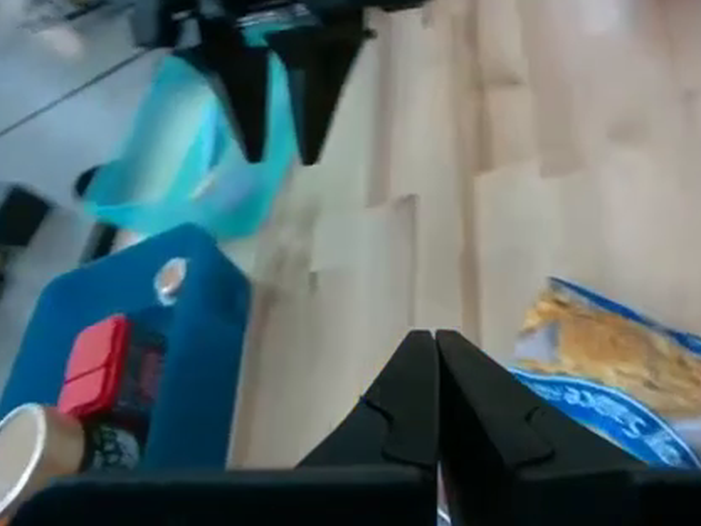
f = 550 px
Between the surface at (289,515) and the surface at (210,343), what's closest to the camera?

The surface at (289,515).

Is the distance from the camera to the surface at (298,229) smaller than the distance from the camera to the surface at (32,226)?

Yes.

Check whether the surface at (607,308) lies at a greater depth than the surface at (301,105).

No.

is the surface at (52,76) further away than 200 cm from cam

Yes.

